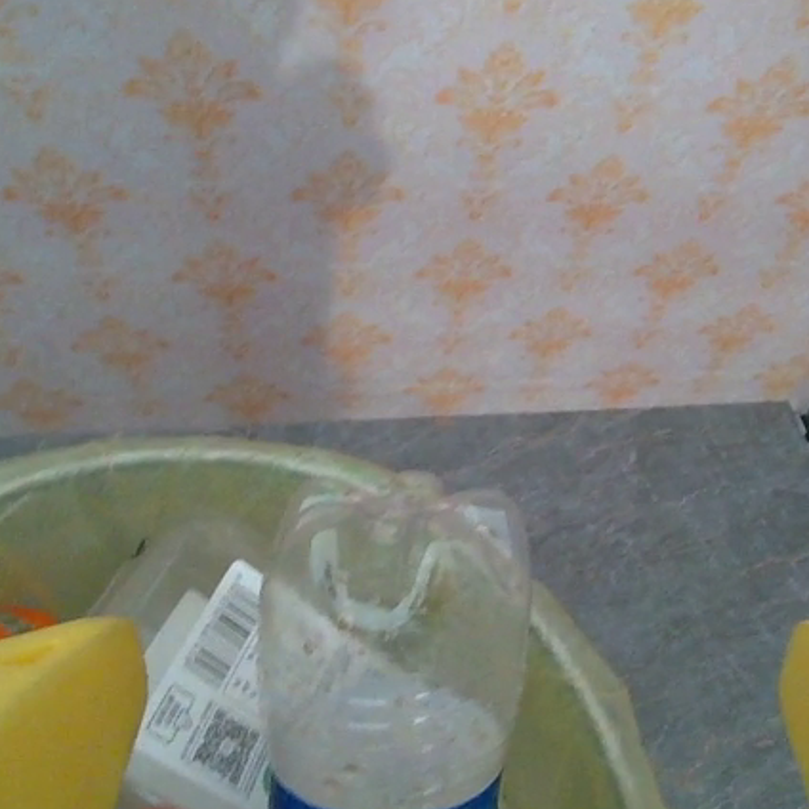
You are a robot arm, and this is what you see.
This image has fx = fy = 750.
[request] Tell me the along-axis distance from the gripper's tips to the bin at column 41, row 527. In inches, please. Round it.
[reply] 5 inches
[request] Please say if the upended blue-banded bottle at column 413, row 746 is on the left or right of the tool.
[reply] left
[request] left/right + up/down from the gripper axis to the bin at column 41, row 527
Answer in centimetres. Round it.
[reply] left: 13 centimetres, down: 7 centimetres
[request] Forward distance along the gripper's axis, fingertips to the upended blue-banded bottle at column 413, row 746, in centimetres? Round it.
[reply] 4 centimetres
